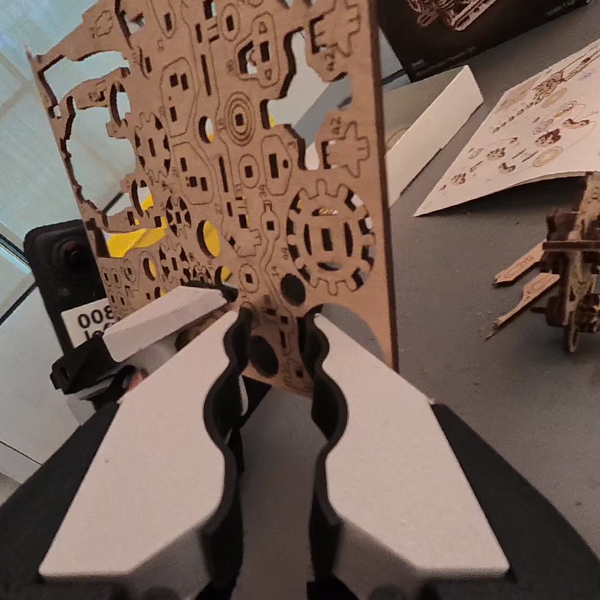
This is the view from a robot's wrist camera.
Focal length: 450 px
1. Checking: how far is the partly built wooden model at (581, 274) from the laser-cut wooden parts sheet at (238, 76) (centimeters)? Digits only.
14.2
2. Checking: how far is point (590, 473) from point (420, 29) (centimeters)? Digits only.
48.5
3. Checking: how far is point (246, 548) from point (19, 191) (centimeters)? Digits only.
288.1
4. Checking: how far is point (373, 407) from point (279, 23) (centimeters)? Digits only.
9.3
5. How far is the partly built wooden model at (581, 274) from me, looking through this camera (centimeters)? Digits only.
17.8
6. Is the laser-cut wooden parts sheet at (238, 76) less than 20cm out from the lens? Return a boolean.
True
